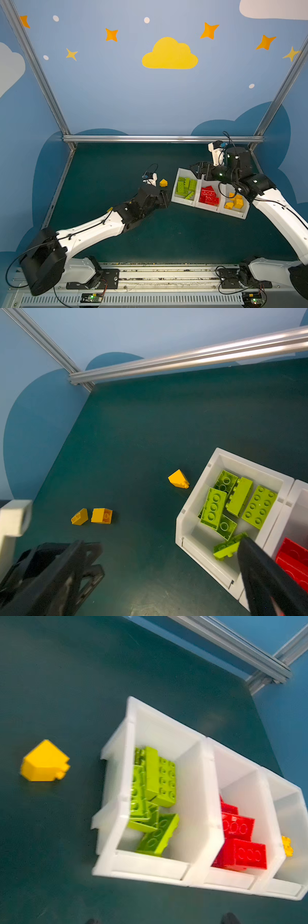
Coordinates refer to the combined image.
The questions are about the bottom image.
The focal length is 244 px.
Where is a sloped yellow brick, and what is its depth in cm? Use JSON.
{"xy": [44, 762], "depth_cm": 24.1}
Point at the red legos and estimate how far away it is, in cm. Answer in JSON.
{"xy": [240, 846], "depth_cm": 31.4}
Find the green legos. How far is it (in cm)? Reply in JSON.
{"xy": [155, 791], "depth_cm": 30.0}
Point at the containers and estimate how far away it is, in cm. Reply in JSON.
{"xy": [146, 868], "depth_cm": 25.6}
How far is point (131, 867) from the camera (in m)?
0.249
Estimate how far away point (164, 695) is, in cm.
45.0
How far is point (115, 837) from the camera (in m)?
0.221
